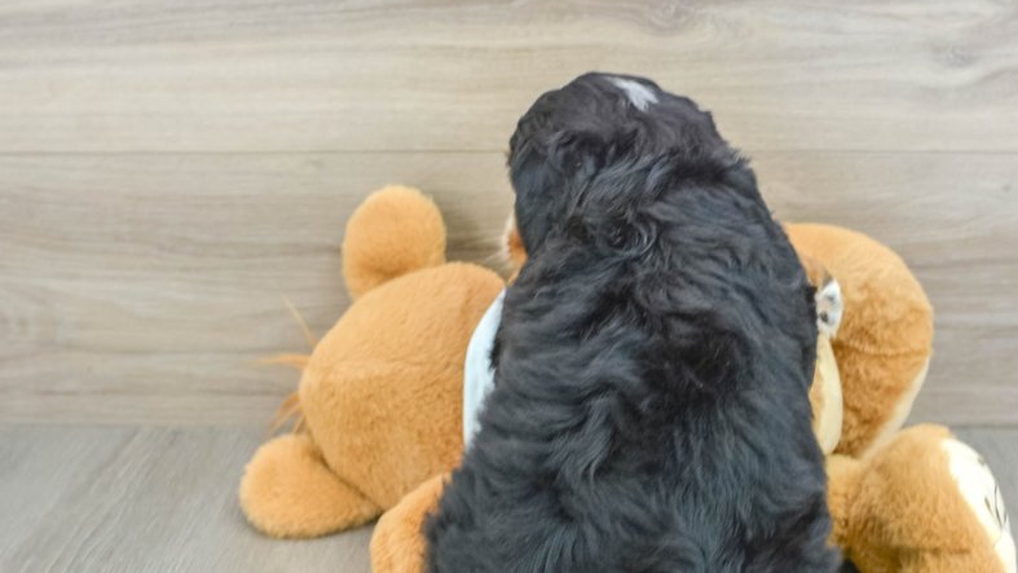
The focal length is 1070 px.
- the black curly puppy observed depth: 0.440 meters
